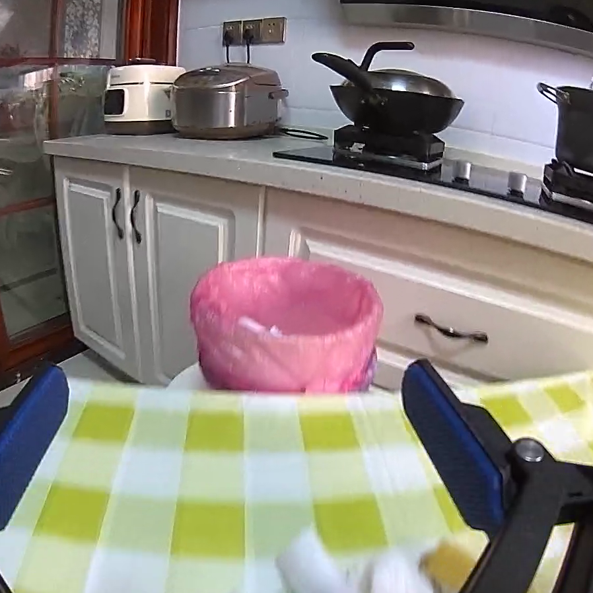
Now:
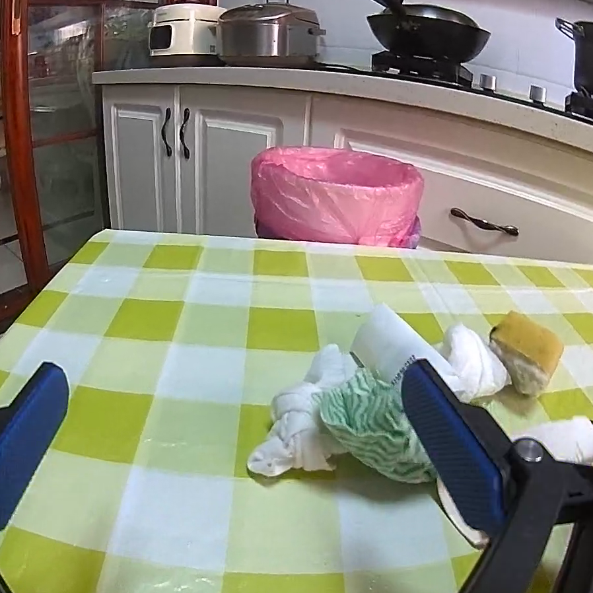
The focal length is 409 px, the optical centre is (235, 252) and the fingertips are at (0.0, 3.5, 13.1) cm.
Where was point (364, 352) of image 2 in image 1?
[285, 576]
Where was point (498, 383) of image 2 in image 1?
out of view
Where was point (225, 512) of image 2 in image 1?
out of view
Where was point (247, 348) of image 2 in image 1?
[171, 556]
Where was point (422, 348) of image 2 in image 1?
[341, 590]
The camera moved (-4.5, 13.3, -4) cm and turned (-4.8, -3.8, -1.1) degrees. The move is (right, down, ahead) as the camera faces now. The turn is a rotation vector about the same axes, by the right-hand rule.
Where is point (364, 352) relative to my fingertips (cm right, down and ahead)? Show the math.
Same point in image 1: (285, 576)
Lens distortion: too large to triangulate
Depth ≈ 26.7 cm
Right of the camera ≈ 8.9 cm
Down from the camera ≈ 6.9 cm
From the fingertips = (right, down, depth) - fingertips = (8.9, 6.9, 26.7) - (0.0, 3.5, 13.1) = (8.9, 3.4, 13.6) cm
Would closing now pinch that exact spot? no
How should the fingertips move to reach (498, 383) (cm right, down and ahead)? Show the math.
Same point in image 1: out of view, so can't triangulate
Depth ≈ 22.4 cm
Right of the camera ≈ 17.8 cm
Down from the camera ≈ 8.9 cm
From the fingertips = (right, down, depth) - fingertips = (17.8, 8.9, 22.4) - (0.0, 3.5, 13.1) = (17.8, 5.4, 9.3) cm
Would closing now pinch that exact spot? no
